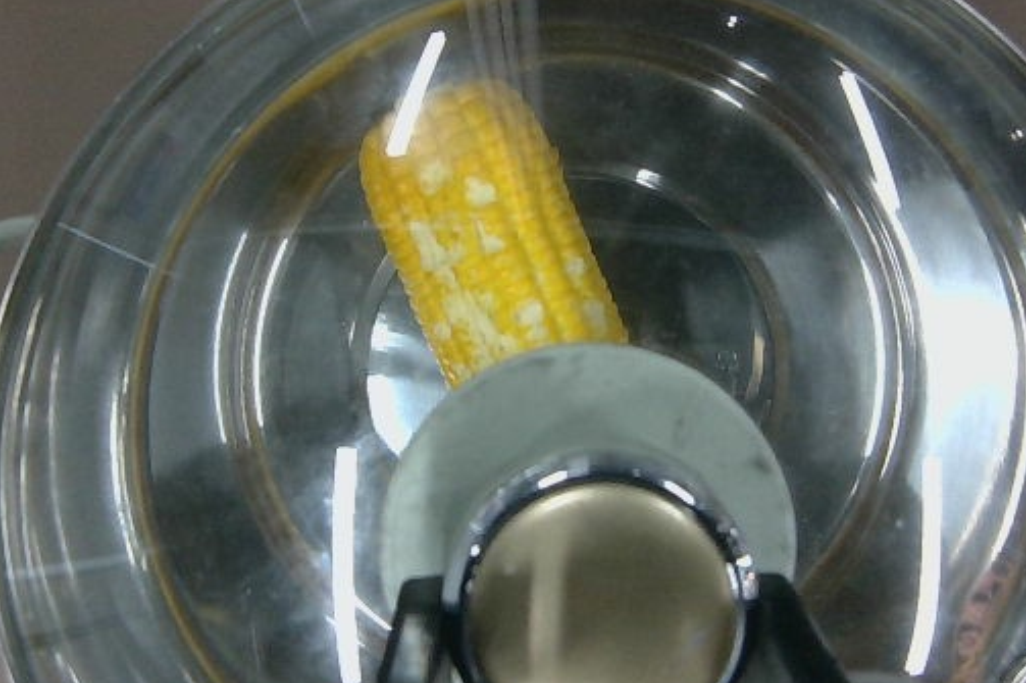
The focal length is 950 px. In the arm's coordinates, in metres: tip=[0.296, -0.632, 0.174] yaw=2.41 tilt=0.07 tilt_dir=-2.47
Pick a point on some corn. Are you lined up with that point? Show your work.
Corn: at (488, 233)
Where the gripper would land: (592, 626)
Offset right in the picture ~ -0.018 m
Offset up in the picture ~ 0.068 m
Picture right, in the arm's axes = (cos(yaw), sin(yaw)) = (cos(2.41), sin(2.41)) = (-0.744, 0.668)
Picture up, in the arm's axes = (-sin(yaw), cos(yaw)) = (-0.668, -0.744)
Move = offset right * picture right + offset up * picture up = -0.018 * (-0.744, 0.668) + 0.068 * (-0.668, -0.744) = (-0.032, -0.063) m
Target = tip + move = (0.296, -0.632) + (-0.032, -0.063) = (0.264, -0.695) m
Length of the move = sqrt((-0.032)**2 + (-0.063)**2) = 0.071 m
Lined up (within 0.02 m)? 0.071 >= 0.02, so no
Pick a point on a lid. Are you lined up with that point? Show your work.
Lid: at (886, 327)
Where the gripper would land: (592, 626)
Offset right in the picture ~ 0.086 m
Offset up in the picture ~ 0.041 m
Picture right, in the arm's axes = (cos(yaw), sin(yaw)) = (cos(2.41), sin(2.41)) = (-0.744, 0.668)
Picture up, in the arm's axes = (-sin(yaw), cos(yaw)) = (-0.668, -0.744)
Move = offset right * picture right + offset up * picture up = 0.086 * (-0.744, 0.668) + 0.041 * (-0.668, -0.744) = (-0.091, 0.027) m
Target = tip + move = (0.296, -0.632) + (-0.091, 0.027) = (0.205, -0.605) m
Length of the move = sqrt((-0.091)**2 + 0.027**2) = 0.095 m
Lined up (within 0.02 m)? 0.095 >= 0.02, so no
